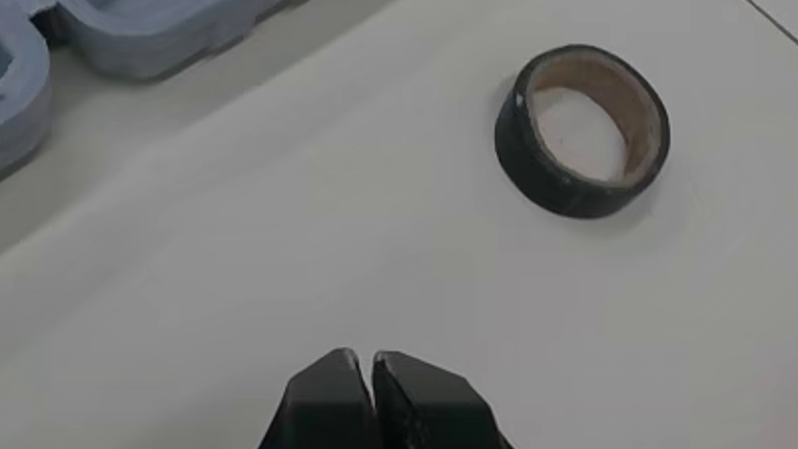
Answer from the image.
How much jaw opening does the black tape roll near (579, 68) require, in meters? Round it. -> 0.04
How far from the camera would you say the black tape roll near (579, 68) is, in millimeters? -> 193
